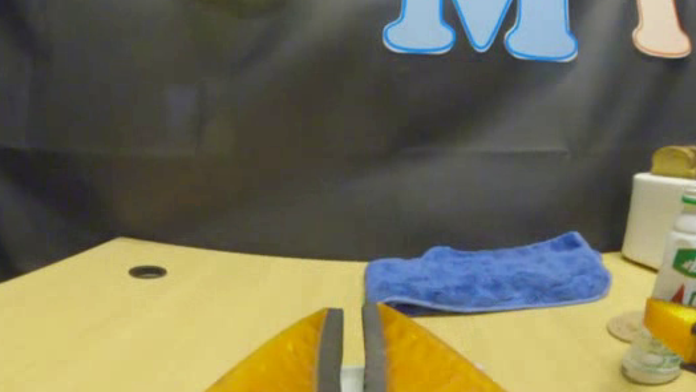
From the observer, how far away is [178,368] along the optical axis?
0.381 metres

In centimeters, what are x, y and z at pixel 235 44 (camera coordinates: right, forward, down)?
(-18.9, 63.8, -28.0)

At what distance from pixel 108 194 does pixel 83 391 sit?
0.506 meters

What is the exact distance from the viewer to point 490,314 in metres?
0.539

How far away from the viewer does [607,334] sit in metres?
0.426

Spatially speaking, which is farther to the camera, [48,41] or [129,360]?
[48,41]

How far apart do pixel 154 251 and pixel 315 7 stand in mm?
574

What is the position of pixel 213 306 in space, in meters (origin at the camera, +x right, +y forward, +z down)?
(-0.181, 0.544, 0.178)

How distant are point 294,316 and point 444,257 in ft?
0.919

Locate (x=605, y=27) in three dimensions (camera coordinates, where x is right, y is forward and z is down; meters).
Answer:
(0.502, 0.637, -0.341)

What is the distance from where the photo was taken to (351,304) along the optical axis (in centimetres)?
57.8

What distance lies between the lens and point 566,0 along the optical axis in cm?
62.5

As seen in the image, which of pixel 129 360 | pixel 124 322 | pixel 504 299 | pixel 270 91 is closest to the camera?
pixel 129 360

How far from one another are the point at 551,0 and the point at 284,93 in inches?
20.68

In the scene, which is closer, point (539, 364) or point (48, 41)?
point (539, 364)

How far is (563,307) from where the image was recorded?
52.5cm

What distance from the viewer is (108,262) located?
0.641 m

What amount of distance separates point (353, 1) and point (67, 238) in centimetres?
77.0

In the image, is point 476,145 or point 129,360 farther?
point 476,145

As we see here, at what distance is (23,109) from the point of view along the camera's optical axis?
2.141ft

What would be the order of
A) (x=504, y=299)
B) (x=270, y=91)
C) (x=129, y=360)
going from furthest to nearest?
(x=270, y=91)
(x=504, y=299)
(x=129, y=360)

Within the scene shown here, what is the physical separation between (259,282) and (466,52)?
54.4 cm

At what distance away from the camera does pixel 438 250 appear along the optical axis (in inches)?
27.68
